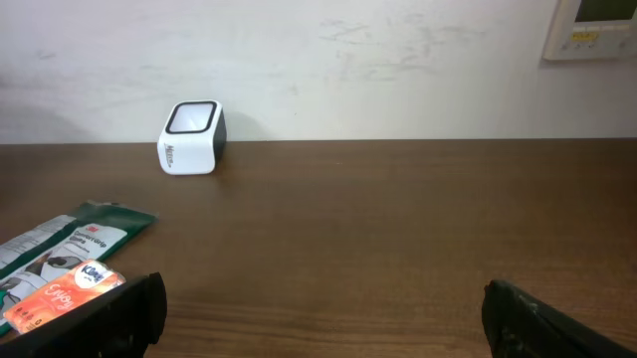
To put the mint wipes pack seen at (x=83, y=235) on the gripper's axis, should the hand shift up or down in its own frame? down
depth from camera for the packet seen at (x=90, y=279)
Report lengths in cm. approx. 30.0 cm
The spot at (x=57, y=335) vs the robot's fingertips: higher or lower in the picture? lower
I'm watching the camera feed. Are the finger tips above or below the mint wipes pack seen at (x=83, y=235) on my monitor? below
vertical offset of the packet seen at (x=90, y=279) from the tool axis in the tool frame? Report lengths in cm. down: 14.1 cm
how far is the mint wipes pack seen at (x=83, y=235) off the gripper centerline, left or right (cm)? left: 27.5 cm
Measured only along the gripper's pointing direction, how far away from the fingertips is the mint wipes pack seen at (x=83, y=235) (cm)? approx. 24.1 cm
